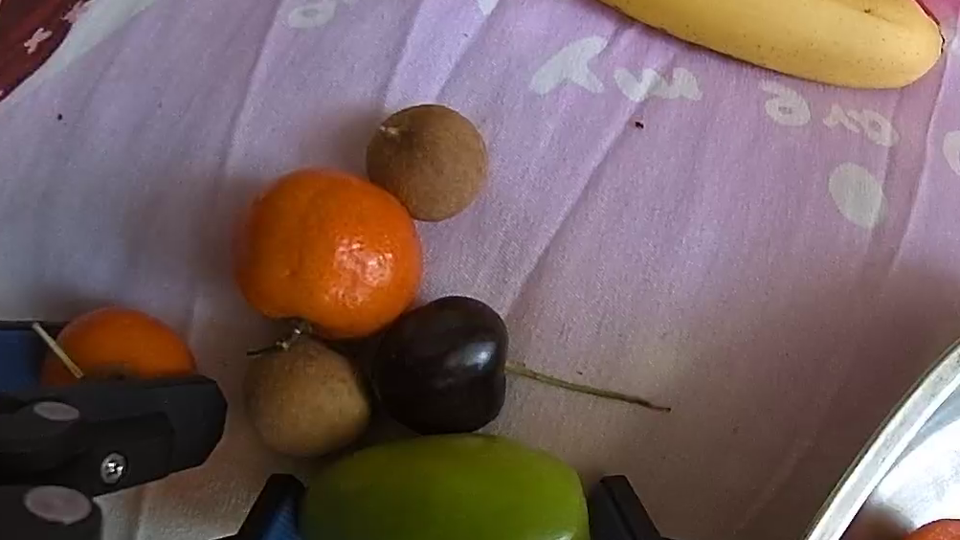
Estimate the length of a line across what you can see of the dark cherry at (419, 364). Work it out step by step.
True span ≈ 2.5 cm
Opposite edges: (372, 364), (505, 364)
Span in the image = 505 - 372 = 133 px
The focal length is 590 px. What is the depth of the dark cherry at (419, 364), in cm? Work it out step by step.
Distance = focal length × true span / span in the image = 590 × 2.5 / 133 = 11.1 cm
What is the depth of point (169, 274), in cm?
12.7
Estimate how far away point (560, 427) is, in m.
0.120
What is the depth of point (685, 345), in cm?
12.1
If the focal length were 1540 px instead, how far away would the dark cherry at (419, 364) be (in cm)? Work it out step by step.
Distance = focal length × true span / span in the image = 1540 × 2.5 / 133 = 28.9 cm
